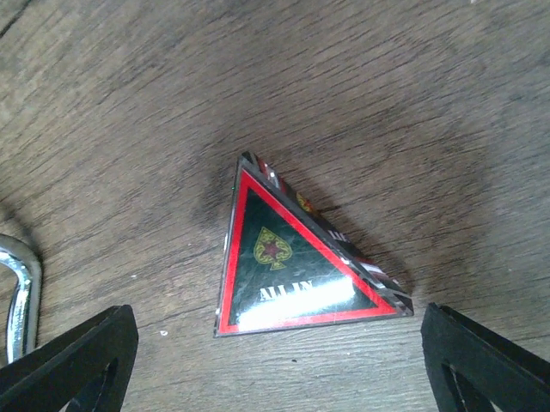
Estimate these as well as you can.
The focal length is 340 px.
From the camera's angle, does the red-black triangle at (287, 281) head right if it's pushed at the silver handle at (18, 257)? No
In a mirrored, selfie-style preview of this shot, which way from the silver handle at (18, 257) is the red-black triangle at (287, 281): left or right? Left
